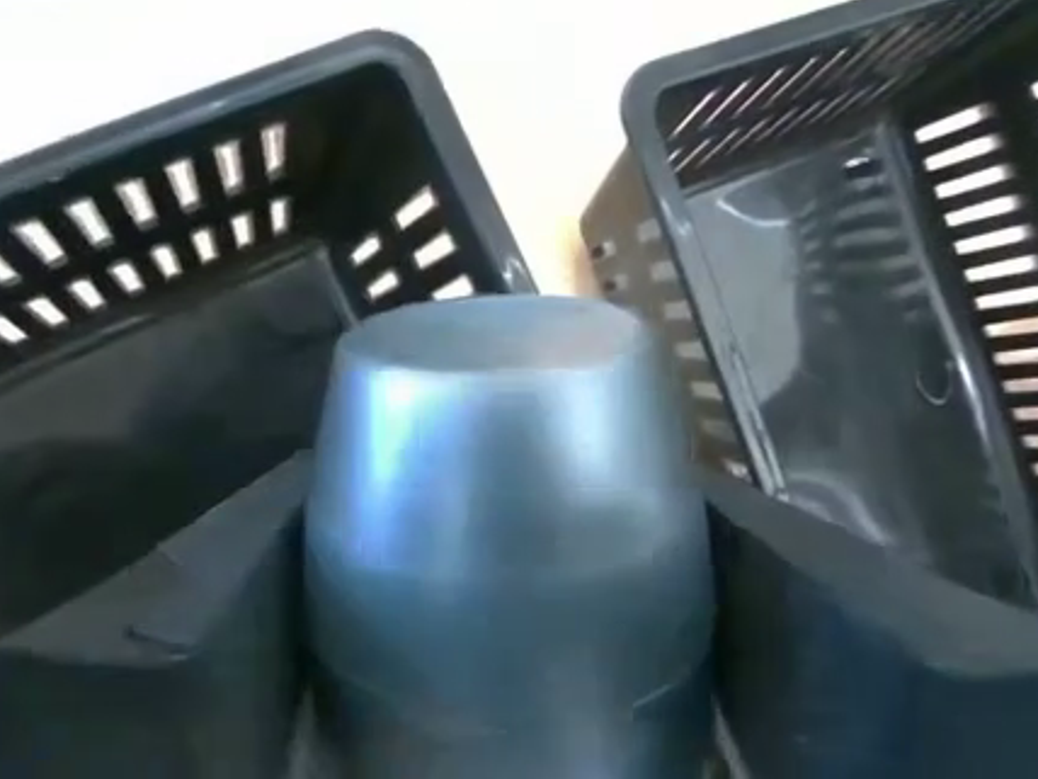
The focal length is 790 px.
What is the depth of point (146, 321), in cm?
18.4
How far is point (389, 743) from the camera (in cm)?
7.8
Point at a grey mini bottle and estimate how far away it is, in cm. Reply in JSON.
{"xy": [505, 488], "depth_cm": 7.3}
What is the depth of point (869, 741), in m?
0.07
